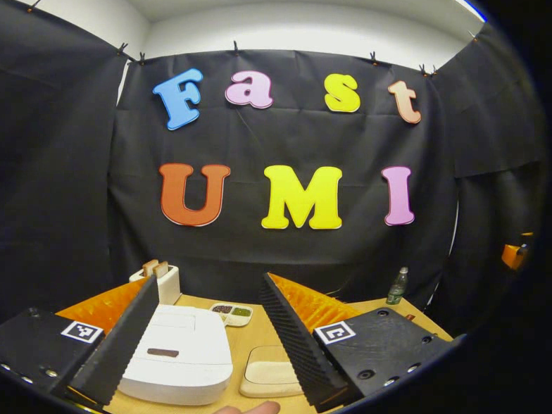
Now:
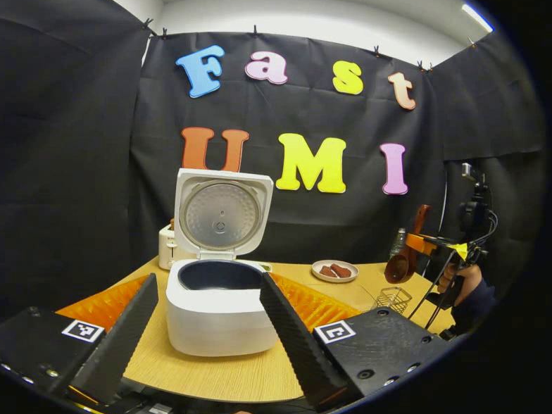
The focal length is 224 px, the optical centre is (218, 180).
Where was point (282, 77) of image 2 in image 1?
[267, 100]
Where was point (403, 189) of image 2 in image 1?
[409, 217]
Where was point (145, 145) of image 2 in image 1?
[123, 182]
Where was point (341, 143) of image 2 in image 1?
[337, 172]
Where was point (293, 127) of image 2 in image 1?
[280, 158]
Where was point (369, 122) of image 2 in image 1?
[368, 144]
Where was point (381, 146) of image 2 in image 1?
[383, 171]
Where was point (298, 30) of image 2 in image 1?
[284, 43]
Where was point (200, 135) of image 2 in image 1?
[178, 172]
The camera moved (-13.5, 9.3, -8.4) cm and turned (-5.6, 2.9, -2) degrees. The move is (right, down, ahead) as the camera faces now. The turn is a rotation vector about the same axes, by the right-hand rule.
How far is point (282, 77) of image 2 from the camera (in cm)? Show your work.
Same point in image 1: (267, 100)
Lens distortion: too large to triangulate
Depth ≈ 101.1 cm
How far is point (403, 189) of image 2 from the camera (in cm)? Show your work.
Same point in image 1: (409, 217)
Lens distortion: too large to triangulate
Depth ≈ 85.2 cm
